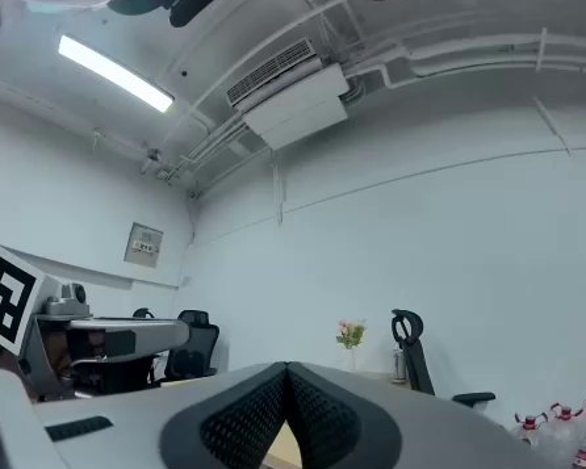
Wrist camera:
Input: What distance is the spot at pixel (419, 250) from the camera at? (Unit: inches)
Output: ~47.4 inches
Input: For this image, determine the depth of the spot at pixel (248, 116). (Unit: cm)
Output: ~180.9 centimetres
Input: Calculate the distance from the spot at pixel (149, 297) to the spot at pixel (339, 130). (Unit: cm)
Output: ~312.6 centimetres
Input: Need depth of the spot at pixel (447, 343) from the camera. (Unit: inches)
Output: ~34.9 inches
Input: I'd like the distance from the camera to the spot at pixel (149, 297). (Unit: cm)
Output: ~223.1 centimetres
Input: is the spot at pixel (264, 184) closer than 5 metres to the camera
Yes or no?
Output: yes
